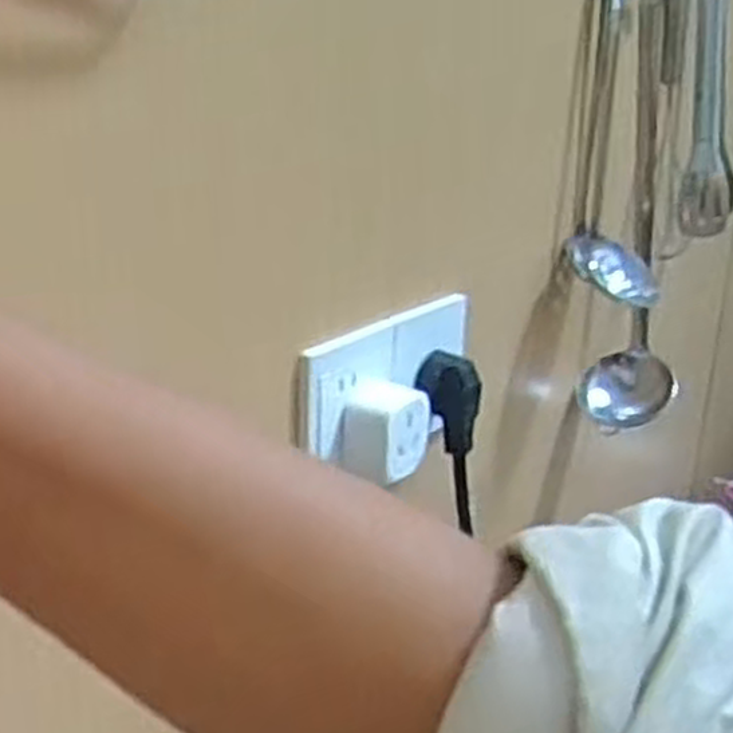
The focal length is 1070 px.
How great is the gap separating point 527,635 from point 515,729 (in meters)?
0.02

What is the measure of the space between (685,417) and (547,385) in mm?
501

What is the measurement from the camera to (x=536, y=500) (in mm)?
897

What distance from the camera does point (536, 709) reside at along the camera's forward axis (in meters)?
0.20

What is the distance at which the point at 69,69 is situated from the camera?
410mm

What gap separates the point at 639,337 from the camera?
36.72 inches

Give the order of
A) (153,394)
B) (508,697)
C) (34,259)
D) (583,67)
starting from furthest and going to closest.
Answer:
(583,67) → (34,259) → (153,394) → (508,697)

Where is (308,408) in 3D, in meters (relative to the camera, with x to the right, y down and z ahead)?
(-0.031, 0.023, 0.582)

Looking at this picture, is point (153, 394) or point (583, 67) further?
point (583, 67)

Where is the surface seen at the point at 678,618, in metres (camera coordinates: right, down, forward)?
(0.063, 0.051, 0.212)

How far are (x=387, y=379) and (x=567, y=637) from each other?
1.480 feet

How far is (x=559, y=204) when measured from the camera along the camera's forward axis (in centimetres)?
82.9

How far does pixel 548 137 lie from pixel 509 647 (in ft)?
2.12

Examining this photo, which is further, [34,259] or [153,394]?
[34,259]

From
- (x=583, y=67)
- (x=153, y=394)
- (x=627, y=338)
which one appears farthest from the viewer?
(x=627, y=338)

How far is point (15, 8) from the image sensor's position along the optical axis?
381 millimetres

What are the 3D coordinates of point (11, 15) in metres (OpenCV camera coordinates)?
(-0.122, -0.121, 0.381)

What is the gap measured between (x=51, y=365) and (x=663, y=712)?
5.46 inches

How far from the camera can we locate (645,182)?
91.4 centimetres

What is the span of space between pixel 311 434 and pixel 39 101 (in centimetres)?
24.5

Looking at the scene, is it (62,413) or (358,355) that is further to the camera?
(358,355)

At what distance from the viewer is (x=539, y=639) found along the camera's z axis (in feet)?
0.66

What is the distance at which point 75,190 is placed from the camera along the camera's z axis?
42.9cm
